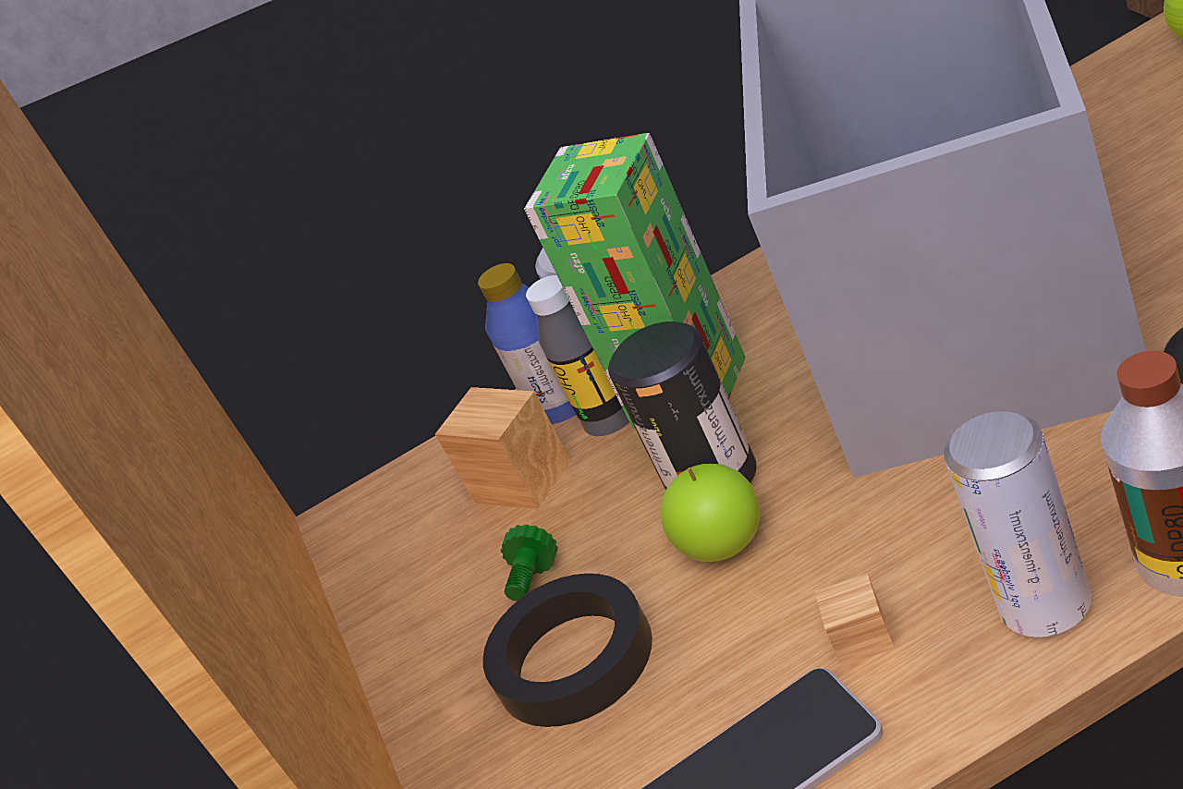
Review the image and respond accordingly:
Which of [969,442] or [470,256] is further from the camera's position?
[470,256]

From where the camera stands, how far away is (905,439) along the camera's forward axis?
42.85 inches

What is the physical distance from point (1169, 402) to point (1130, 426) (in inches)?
0.93

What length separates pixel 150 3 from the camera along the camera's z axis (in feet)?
14.062

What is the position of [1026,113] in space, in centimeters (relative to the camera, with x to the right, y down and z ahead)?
(32.9, -21.3, 125.6)

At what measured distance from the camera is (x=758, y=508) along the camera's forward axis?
108.2 cm

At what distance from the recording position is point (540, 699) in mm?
1030

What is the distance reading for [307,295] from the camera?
2.965 metres

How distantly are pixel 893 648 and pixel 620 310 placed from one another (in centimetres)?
32.1

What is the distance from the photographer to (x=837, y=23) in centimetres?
122.0

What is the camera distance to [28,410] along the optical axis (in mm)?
644

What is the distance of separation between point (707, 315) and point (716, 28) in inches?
80.90

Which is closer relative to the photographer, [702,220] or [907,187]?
[907,187]

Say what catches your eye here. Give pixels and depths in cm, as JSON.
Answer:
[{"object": "can", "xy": [1018, 523], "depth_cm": 88.8}]

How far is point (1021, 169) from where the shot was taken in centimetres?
96.0

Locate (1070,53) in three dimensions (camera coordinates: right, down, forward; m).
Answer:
(0.749, -0.534, 2.595)

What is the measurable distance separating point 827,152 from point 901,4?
132 millimetres

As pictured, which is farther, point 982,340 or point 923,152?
point 982,340
